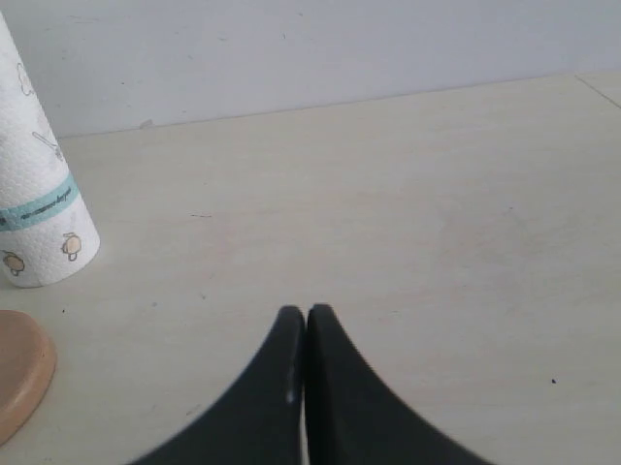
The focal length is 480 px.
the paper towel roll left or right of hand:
Left.
